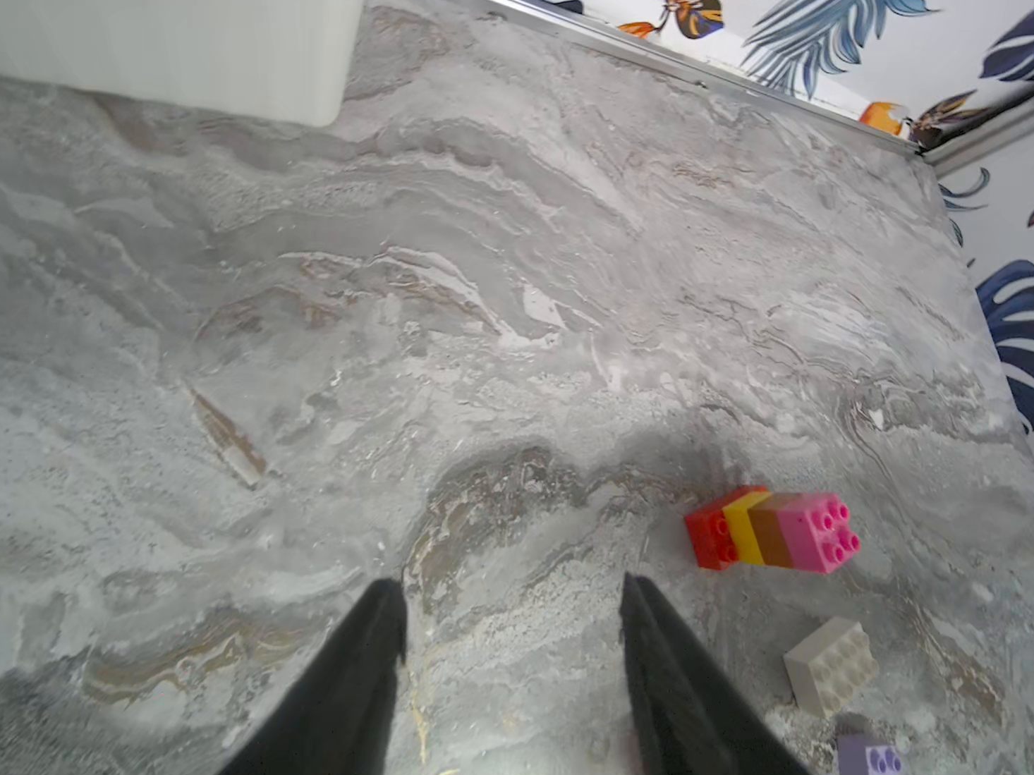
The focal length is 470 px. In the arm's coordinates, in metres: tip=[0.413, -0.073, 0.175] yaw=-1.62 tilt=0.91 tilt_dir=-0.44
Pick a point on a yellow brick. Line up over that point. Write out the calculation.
Yellow brick: at (739, 509)
Where the gripper would land: (373, 558)
Error right in the picture ≈ 0.217 m
Error up in the picture ≈ 0.022 m
Picture right, in the arm's axes = (cos(yaw), sin(yaw)) = (cos(-1.62), sin(-1.62)) = (-0.049, -0.999)
Picture up, in the arm's axes = (-sin(yaw), cos(yaw)) = (0.999, -0.049)
Move = error right × picture right + error up × picture up = 0.217 × (-0.049, -0.999) + 0.022 × (0.999, -0.049) = (0.011, -0.218) m
New position = tip + move = (0.413, -0.073) + (0.011, -0.218) = (0.424, -0.291) m
Distance to move = √(0.011² + (-0.218)²) = 0.218 m
Lined up already (within 0.02 m)? 0.218 ≥ 0.02, so no
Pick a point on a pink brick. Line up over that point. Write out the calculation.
Pink brick: at (814, 517)
Where the gripper would land: (373, 558)
Error right in the picture ≈ 0.218 m
Error up in the picture ≈ 0.017 m
Picture right, in the arm's axes = (cos(yaw), sin(yaw)) = (cos(-1.62), sin(-1.62)) = (-0.049, -0.999)
Picture up, in the arm's axes = (-sin(yaw), cos(yaw)) = (0.999, -0.049)
Move = error right × picture right + error up × picture up = 0.218 × (-0.049, -0.999) + 0.017 × (0.999, -0.049) = (0.006, -0.219) m
New position = tip + move = (0.413, -0.073) + (0.006, -0.219) = (0.419, -0.292) m
Distance to move = √(0.006² + (-0.219)²) = 0.219 m
Lined up already (within 0.02 m)? 0.219 ≥ 0.02, so no
